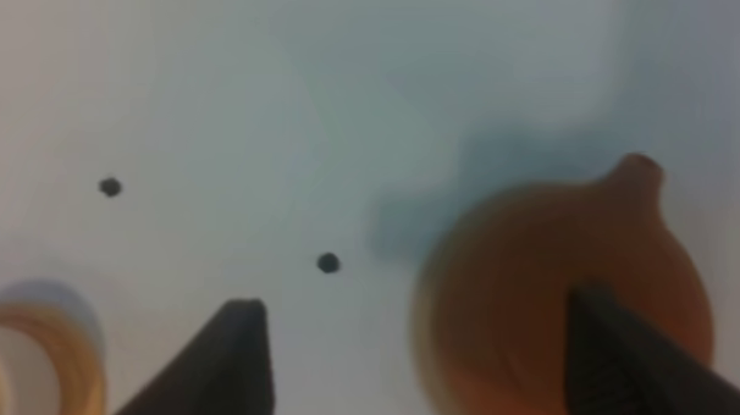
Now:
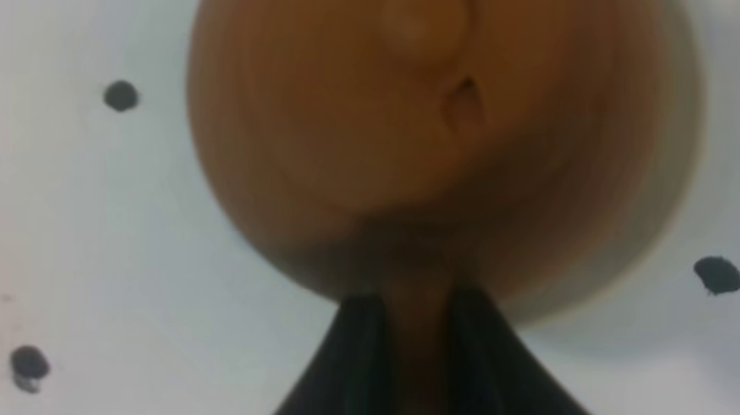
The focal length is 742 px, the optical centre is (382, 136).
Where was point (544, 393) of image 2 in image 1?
on the gripper
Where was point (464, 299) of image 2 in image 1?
on the gripper
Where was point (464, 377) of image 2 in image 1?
on the gripper
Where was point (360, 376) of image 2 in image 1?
on the gripper
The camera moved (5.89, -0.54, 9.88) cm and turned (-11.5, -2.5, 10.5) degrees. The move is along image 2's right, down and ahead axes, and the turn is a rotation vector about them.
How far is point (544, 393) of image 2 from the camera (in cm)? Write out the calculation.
Match in image 1: it moves with the camera, so can't triangulate
Depth by eye ~ 8.5 cm
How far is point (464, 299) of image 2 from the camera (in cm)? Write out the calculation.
Match in image 1: it moves with the camera, so can't triangulate
Depth by eye ~ 11.1 cm
